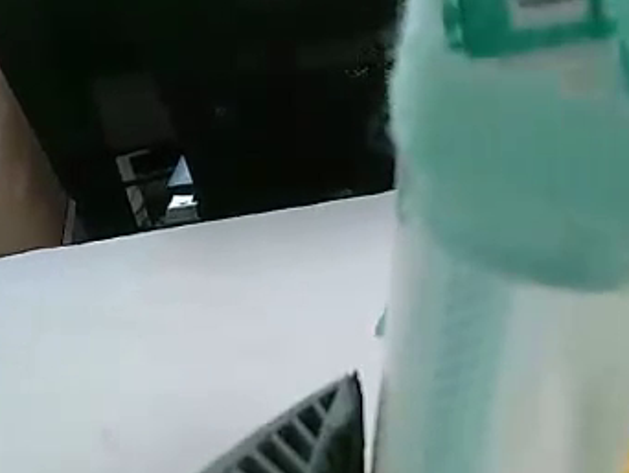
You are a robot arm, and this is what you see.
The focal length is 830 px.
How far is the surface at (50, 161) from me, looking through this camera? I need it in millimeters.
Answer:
1320 mm.
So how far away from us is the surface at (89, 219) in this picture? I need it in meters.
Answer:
1.414 m.
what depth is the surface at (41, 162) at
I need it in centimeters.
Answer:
128.3 cm.
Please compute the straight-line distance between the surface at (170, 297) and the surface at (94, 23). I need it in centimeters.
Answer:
113.4 cm.
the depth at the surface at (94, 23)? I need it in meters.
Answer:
1.453 m.
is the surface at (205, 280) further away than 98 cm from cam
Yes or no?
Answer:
No.
